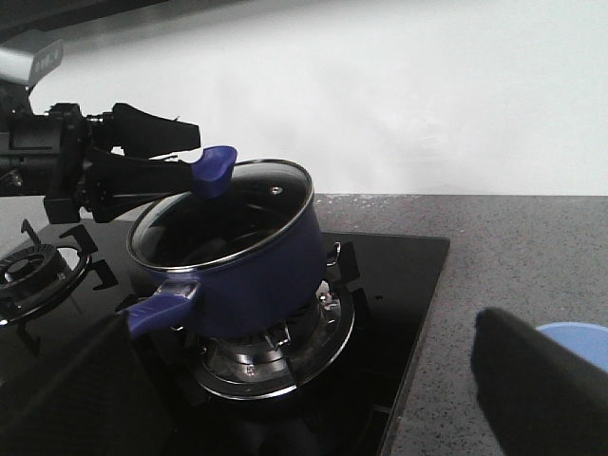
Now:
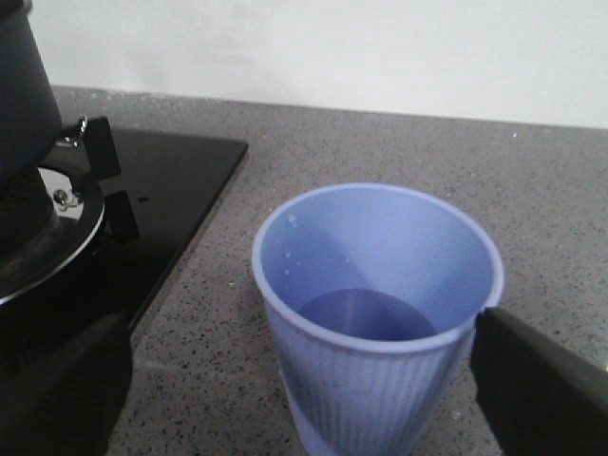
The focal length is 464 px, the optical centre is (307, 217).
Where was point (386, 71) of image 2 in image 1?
[571, 162]
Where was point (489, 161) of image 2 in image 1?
out of view
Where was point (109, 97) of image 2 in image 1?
[330, 201]
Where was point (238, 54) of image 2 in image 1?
[432, 161]
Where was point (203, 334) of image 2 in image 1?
[446, 412]
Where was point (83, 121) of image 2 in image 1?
[337, 247]
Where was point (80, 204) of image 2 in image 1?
[337, 303]
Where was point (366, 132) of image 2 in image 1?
[556, 219]
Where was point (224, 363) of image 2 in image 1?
[466, 436]
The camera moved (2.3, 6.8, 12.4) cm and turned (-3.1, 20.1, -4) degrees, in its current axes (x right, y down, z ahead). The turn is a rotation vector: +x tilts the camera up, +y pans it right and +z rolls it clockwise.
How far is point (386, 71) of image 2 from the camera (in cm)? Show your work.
Same point in image 1: (571, 162)
Lens distortion: small
Without the rotation = (571, 162) rotated by (3.1, -20.1, 4) degrees = (390, 156)
Disparity in y = 156 − 71 = 85 px
Pixels from centre = 156 − 217 = -61 px
Depth = (focal length × move down − pixels from centre × move ahead) ÷ disparity = (464 × 6.8 − (-61) × 12.4) ÷ 85 = (3155.2 − (-756.4)) ÷ 85 = 3911.6 ÷ 85 = 46.0 cm
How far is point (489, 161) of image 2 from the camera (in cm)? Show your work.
Same point in image 1: out of view, so can't triangulate
Depth ≈ 41.5 cm
